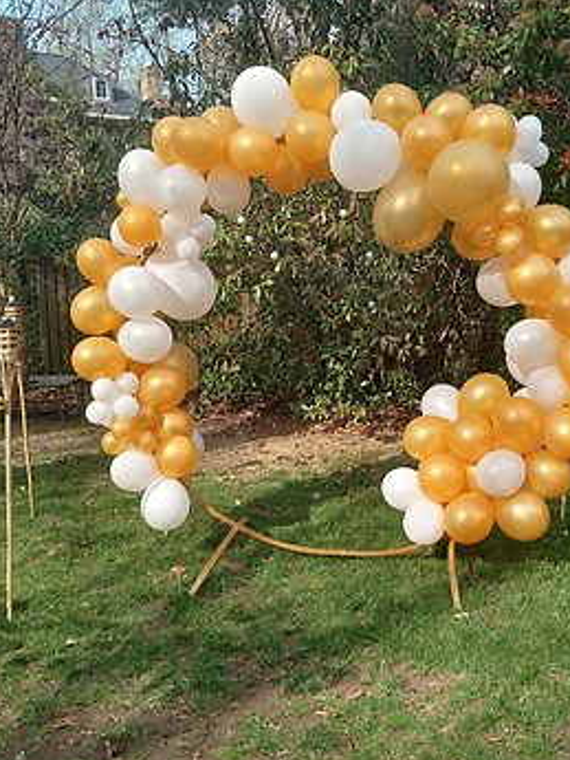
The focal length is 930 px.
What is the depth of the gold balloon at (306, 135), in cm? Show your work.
Endpoints: (310, 111), (310, 166)
Actual span: about 24.8 cm
Span in pixels = 166 - 111 = 55 px
Distance from the camera = focal length * actual span / span in pixels = 930 * 24.8 / 55 = 419.3 cm
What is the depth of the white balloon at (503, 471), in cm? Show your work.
Endpoints: (474, 474), (526, 474)
Actual span: about 24.3 cm
Span in pixels = 526 - 474 = 52 px
Distance from the camera = focal length * actual span / span in pixels = 930 * 24.3 / 52 = 434.6 cm
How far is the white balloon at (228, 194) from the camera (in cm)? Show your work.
Endpoints: (228, 166), (228, 217)
Actual span: about 24.0 cm
Span in pixels = 217 - 166 = 51 px
Distance from the camera = focal length * actual span / span in pixels = 930 * 24.0 / 51 = 437.6 cm
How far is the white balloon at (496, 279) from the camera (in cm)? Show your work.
Endpoints: (492, 259), (505, 308)
Actual span: about 24.5 cm
Span in pixels = sqrt((505 - 492)^2 + (308 - 259)^2) = 51 px
Distance from the camera = focal length * actual span / span in pixels = 930 * 24.5 / 51 = 446.8 cm
